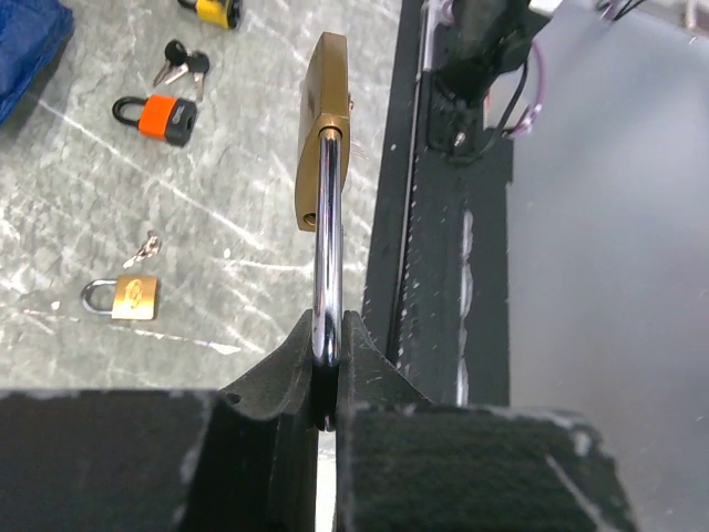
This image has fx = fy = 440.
[request] Could you tell me whether the small brass padlock at (x=136, y=290) would fit into a gap 1.6cm wide? True or false?
[reply] false
[request] The small brass padlock at (x=136, y=290): how long in centimeters? Just the number.
[reply] 6.0
[request] What's the z-distance of the key at (x=175, y=52) from the camera in centimeters? Just the number.
[reply] 43.9
[request] How much distance separates the camera from the small brass padlock at (x=136, y=290) in centimeters? Just the number.
[reply] 35.8
